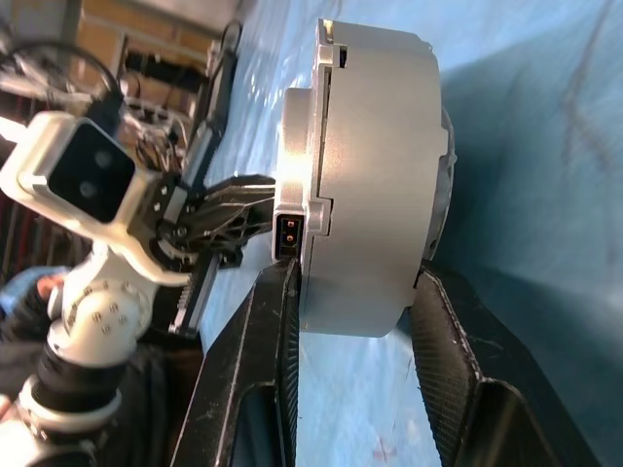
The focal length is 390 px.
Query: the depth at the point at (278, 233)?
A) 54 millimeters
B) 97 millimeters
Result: B
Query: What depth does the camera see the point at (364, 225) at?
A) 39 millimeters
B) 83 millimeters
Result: B
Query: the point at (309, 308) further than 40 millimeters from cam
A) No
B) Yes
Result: B
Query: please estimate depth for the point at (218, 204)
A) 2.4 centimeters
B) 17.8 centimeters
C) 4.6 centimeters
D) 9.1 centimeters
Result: B
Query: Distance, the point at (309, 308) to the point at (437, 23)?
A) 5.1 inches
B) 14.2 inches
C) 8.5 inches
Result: A
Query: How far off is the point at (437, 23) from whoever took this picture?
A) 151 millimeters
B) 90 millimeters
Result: A
